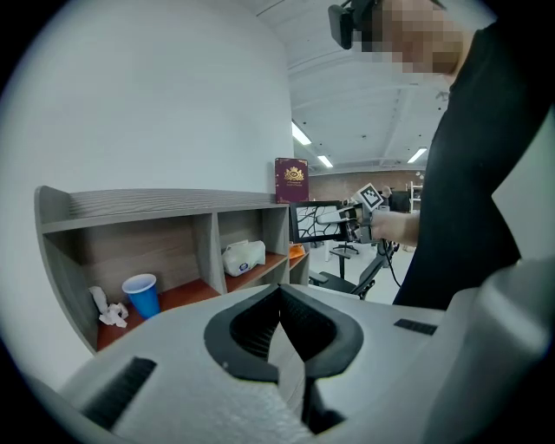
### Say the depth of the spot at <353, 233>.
about 33.4 centimeters

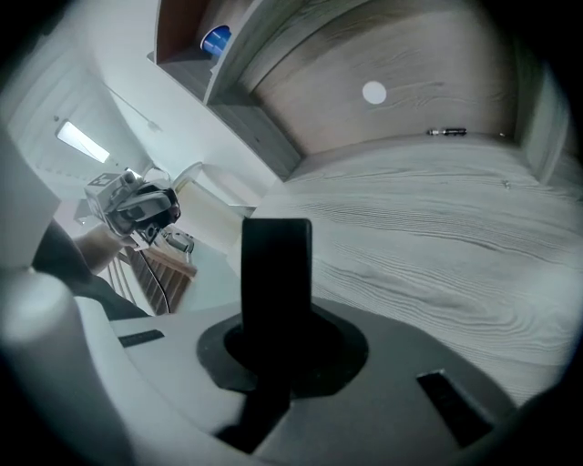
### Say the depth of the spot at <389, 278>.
about 14.0 centimeters

